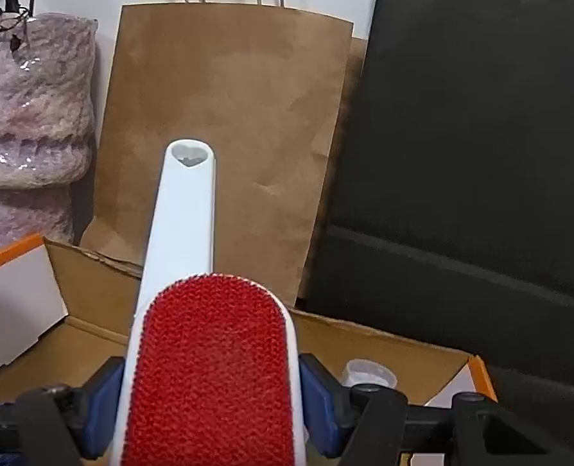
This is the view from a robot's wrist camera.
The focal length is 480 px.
Distance from the open cardboard box at (391, 355) to the surface at (26, 424)? Roughly is fine.
270 mm
Any idea how far the surface at (197, 238) is from the surface at (465, 374)? Roughly is fine.
215 mm
What's the 3D distance the surface at (571, 177) to the surface at (404, 388)? Roughly is fine.
183 mm
